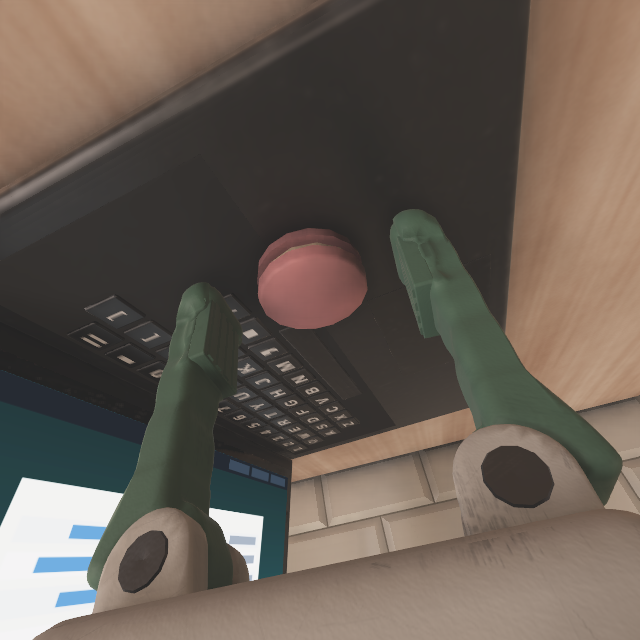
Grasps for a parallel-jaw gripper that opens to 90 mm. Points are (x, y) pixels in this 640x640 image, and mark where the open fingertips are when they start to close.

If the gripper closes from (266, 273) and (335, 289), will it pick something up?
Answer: No

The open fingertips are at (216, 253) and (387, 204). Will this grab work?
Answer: No

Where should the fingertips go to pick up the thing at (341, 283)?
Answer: [[231, 286], [385, 255]]

